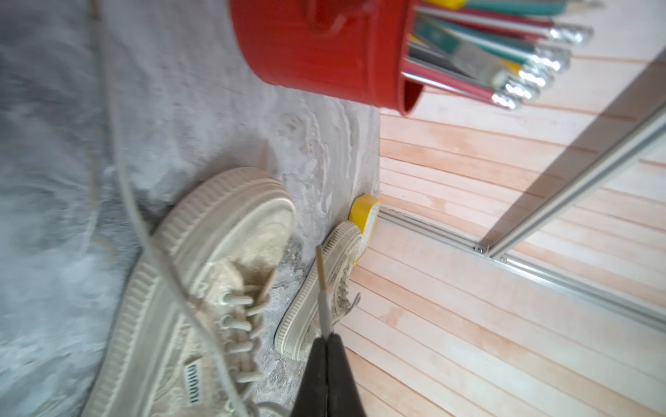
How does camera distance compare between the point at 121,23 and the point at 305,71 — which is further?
the point at 305,71

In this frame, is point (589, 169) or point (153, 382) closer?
point (153, 382)

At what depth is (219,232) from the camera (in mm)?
146

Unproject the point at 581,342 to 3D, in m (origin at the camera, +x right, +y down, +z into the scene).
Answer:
(0.680, 0.323, 0.621)

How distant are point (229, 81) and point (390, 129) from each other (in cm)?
44.0

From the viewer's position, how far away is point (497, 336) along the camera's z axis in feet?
2.179

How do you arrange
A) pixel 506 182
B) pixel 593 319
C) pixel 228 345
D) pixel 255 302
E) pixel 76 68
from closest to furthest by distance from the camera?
1. pixel 76 68
2. pixel 228 345
3. pixel 255 302
4. pixel 506 182
5. pixel 593 319

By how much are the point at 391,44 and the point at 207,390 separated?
0.712 feet

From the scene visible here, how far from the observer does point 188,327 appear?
0.455ft

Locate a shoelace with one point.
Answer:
(323, 285)

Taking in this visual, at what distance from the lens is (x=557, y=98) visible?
1.135ft

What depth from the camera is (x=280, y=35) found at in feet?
0.443

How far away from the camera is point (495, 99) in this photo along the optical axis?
14.5 cm

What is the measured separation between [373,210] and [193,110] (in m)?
0.440

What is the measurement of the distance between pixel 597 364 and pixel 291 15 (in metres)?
0.977

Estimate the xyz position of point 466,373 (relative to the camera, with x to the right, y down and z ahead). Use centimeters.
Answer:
(38.9, 41.7, 65.0)

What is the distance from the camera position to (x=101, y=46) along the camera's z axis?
0.103 metres

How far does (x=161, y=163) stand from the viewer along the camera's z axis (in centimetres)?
14.1
